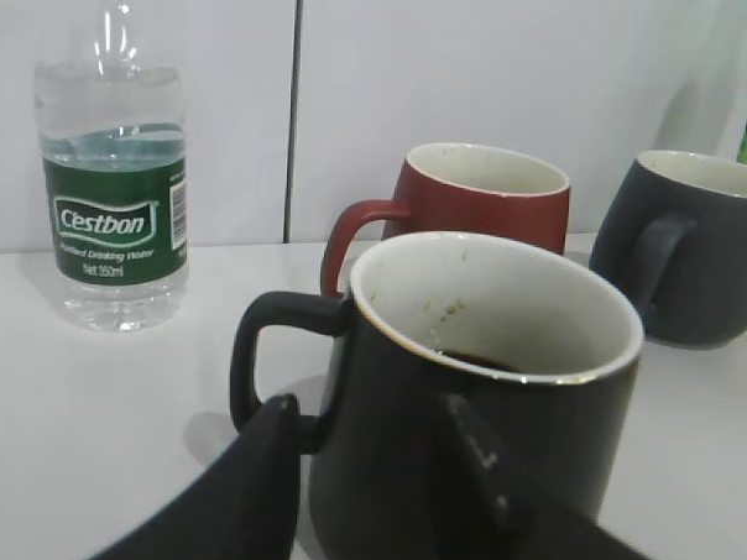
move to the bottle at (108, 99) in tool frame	Left: 4 inches, up: 2 inches and forward: 6 inches.
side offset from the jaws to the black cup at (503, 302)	Right: 2 inches.
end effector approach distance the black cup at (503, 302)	4 inches.
